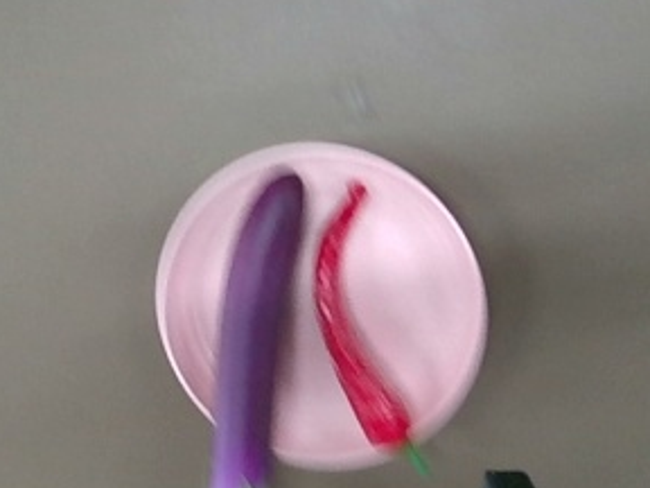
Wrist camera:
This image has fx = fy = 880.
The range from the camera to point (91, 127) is 548 mm.
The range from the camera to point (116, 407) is 586 mm.
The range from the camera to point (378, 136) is 533 mm.
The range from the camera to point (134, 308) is 570 mm.
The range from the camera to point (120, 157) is 550 mm.
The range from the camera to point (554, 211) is 532 mm.
